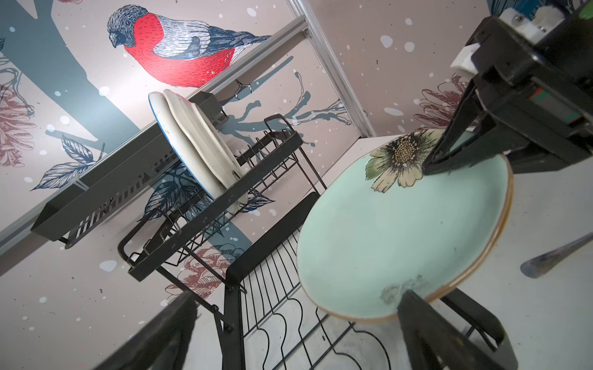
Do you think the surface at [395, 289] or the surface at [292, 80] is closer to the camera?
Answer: the surface at [395, 289]
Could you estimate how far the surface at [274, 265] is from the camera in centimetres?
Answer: approximately 48.5cm
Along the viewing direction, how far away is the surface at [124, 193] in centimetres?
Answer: approximately 41.4cm
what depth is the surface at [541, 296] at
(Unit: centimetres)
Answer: approximately 21.1cm
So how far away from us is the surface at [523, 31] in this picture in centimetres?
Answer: approximately 13.1cm
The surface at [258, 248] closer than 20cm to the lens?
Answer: no
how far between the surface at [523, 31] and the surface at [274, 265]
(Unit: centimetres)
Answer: approximately 48.6cm
